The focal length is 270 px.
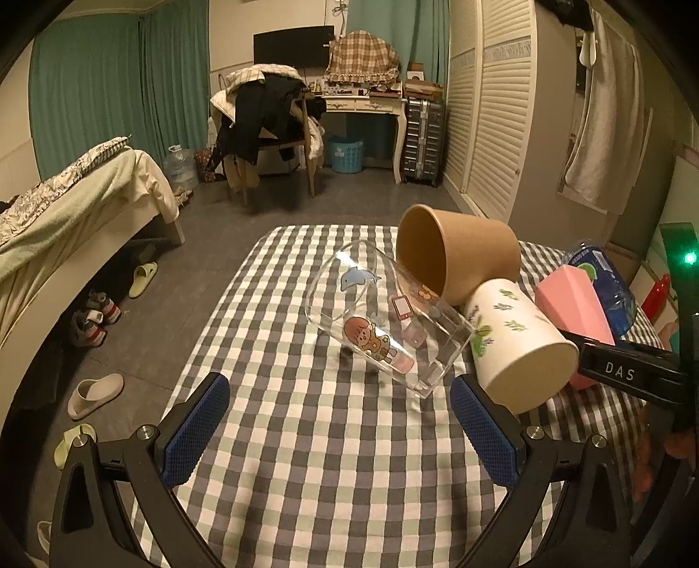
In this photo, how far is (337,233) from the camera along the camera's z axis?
324mm

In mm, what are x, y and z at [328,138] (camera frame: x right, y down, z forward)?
(-107, -1430, 2093)

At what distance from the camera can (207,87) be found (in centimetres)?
189.1

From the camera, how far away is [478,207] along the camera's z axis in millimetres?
1411

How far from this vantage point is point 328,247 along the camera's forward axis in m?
0.303

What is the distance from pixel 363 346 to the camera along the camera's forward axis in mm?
157

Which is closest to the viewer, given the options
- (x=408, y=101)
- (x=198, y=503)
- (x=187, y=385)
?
(x=198, y=503)

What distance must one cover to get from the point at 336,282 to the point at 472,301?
10.3 centimetres

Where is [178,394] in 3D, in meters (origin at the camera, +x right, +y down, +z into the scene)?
(-0.119, 0.070, 0.164)

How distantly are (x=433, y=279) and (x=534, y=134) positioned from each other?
1000 millimetres

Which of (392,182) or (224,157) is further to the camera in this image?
(392,182)

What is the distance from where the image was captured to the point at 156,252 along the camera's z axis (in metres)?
1.280

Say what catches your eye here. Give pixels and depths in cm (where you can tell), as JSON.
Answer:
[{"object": "glass cup", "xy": [385, 319]}, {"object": "checked counter", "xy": [306, 437], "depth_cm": 14.7}]

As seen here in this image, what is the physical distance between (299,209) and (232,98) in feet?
2.690

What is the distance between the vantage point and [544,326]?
124mm

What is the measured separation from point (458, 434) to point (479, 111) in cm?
180.6

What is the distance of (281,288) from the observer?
24.8cm

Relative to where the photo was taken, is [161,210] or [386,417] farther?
[161,210]
